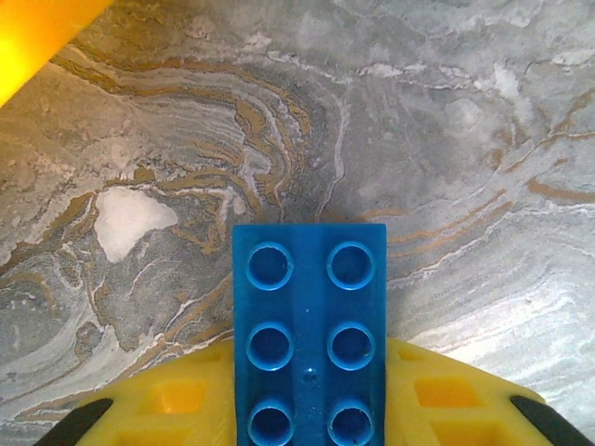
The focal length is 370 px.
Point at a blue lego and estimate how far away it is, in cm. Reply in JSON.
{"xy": [310, 281], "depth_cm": 7.5}
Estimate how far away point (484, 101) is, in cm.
9.4
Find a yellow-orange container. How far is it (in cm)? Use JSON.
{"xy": [35, 27], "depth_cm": 6.3}
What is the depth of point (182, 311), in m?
0.096
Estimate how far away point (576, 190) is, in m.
0.095
